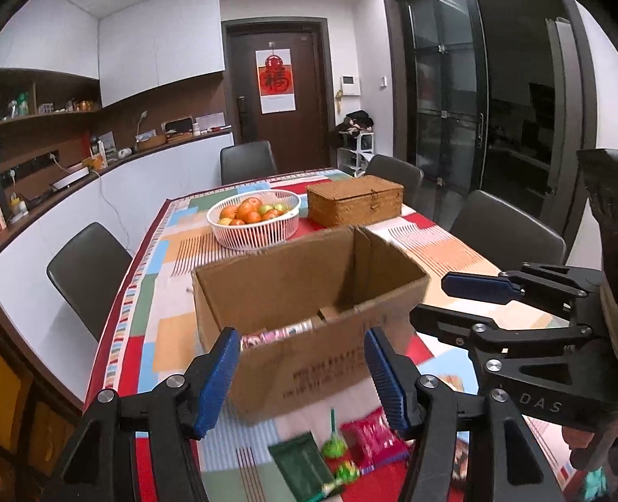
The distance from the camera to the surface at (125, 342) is 358 mm.
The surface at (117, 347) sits 348 mm from the camera.
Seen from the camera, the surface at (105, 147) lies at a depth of 1594 mm.
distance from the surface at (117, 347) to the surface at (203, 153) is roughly 1753 mm
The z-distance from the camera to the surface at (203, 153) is 1756 mm.
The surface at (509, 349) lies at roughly 82 mm from the camera.
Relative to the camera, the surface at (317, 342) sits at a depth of 210 mm.
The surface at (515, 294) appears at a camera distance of 125 mm.
